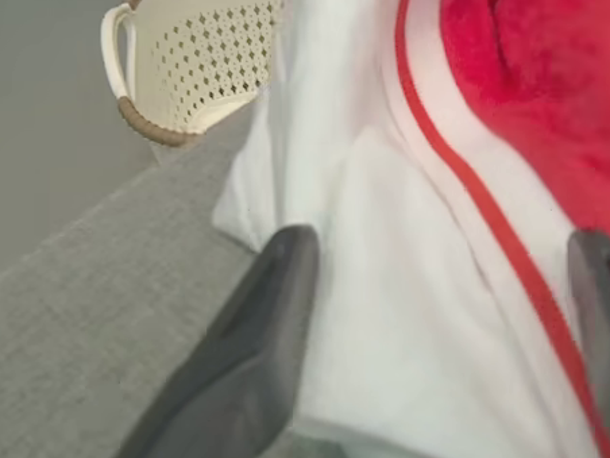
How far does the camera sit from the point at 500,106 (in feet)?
0.493

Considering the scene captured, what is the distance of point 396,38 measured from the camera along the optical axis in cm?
15.7

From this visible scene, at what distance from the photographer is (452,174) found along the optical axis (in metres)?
0.133

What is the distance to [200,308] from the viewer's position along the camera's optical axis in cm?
16.9

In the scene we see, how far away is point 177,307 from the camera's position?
16.7 centimetres

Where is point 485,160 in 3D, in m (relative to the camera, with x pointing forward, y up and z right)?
(0.138, 0.015, 0.038)

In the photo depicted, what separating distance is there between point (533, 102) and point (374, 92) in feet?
0.121

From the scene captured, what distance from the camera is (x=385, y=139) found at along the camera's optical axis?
5.57 inches

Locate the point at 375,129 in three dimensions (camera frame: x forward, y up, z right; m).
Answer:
(0.144, 0.022, 0.015)

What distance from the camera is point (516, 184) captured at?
0.132 meters

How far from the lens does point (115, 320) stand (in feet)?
0.519

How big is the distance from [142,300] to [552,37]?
0.112m

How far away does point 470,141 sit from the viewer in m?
0.143

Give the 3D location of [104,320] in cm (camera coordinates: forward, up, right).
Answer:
(15.7, -2.0, -4.2)
